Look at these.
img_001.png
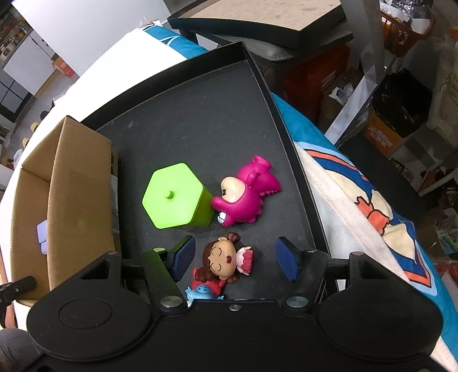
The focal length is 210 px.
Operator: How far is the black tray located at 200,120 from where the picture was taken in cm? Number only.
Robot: 24.2
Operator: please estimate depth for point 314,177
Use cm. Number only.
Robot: 18.8
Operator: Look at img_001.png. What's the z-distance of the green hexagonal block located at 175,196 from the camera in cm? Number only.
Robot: 16.7
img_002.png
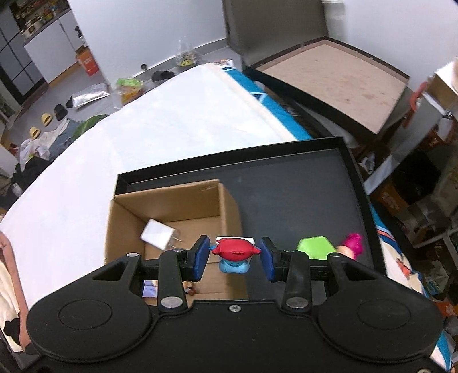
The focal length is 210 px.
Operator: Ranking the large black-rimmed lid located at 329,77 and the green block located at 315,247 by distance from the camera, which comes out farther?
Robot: large black-rimmed lid
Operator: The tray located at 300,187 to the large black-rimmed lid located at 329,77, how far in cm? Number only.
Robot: 36.9
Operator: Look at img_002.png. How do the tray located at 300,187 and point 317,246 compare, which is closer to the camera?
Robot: point 317,246
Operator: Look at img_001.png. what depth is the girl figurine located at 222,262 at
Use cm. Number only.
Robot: 16.3
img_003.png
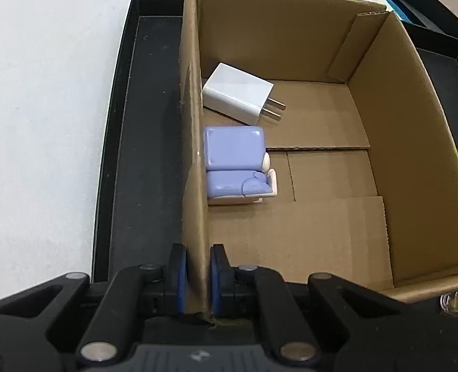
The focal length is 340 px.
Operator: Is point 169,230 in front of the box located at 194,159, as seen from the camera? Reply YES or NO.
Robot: NO
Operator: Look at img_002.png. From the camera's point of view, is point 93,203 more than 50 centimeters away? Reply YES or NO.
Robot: NO
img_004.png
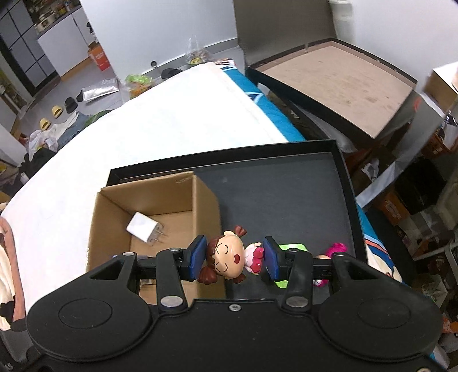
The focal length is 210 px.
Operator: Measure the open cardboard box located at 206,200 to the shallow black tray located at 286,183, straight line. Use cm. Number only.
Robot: 14.0
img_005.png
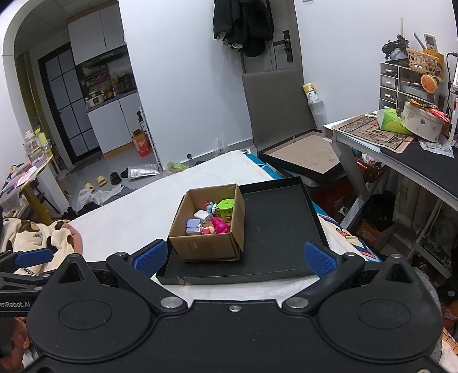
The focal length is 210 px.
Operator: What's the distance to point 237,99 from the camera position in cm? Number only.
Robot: 180.1
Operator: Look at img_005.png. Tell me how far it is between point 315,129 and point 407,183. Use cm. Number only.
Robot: 67.4
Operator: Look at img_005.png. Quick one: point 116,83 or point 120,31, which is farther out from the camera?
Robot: point 116,83
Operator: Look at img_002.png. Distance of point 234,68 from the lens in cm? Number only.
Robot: 49.1
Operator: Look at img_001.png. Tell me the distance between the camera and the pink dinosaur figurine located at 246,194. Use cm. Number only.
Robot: 17.1
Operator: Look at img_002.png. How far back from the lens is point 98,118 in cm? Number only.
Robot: 114.1
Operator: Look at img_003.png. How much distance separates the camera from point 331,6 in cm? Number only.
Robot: 21.0
